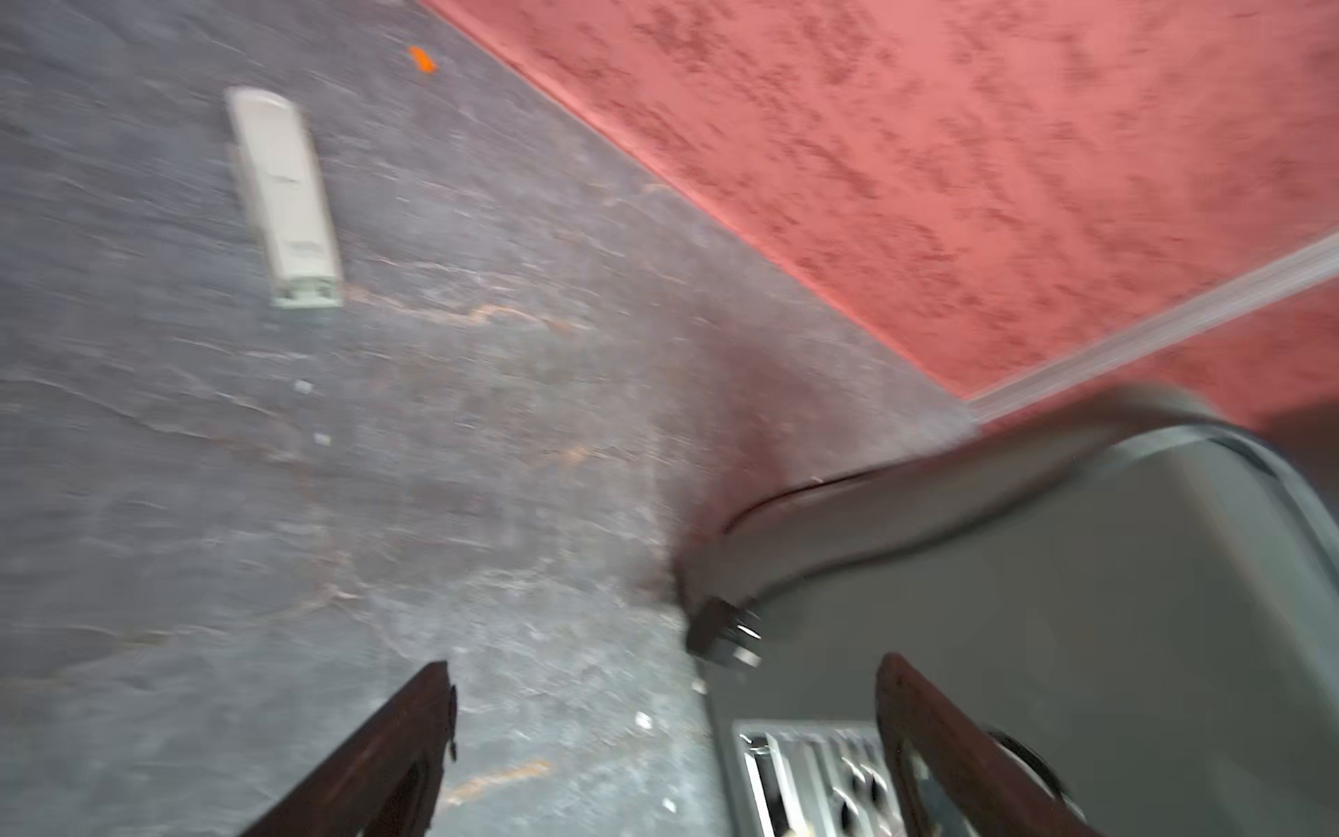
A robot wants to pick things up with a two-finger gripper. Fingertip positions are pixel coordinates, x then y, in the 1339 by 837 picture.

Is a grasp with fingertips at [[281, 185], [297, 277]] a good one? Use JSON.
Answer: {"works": false, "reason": "too_narrow"}

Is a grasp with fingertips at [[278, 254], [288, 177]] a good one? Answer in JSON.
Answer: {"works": false, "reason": "too_narrow"}

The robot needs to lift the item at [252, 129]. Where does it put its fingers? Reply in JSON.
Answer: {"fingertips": [[221, 212], [338, 216]]}

